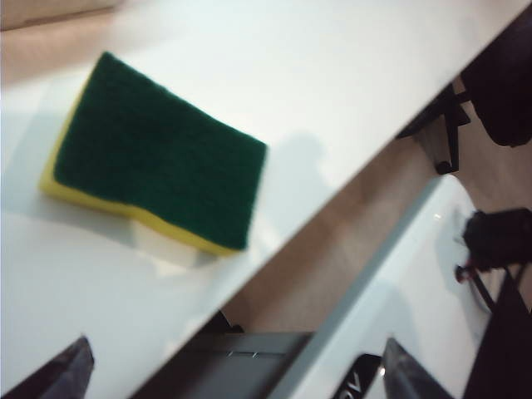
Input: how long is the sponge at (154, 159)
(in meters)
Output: Around 0.101 m.
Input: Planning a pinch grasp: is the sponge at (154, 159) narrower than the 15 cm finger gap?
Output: Yes.
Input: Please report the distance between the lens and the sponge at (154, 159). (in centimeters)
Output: Around 18.5 cm.
